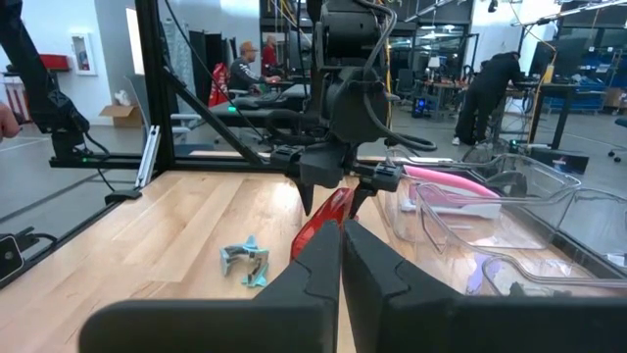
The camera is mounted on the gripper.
Input: please estimate depth for point (x=222, y=229)
Report lengths in centimeters.
Output: 49.9
Input: In three-dimensional space, how far apart are point (x=606, y=111) and point (x=20, y=325)? Report lengths in centimeters.
Output: 671.5
Input: Estimate depth: point (x=203, y=258). Report lengths in centimeters.
Output: 42.5
Input: Find the difference in distance from the camera, point (x=273, y=220) versus point (x=170, y=275). Report lengths in centimeters.
Output: 14.7
Input: Can you tell how far point (x=331, y=52) is from the camera? Report lengths in centimeters.
Output: 37.8
Input: What's the range from the camera to point (x=606, y=111)? Report lengths in centimeters.
Output: 483.8
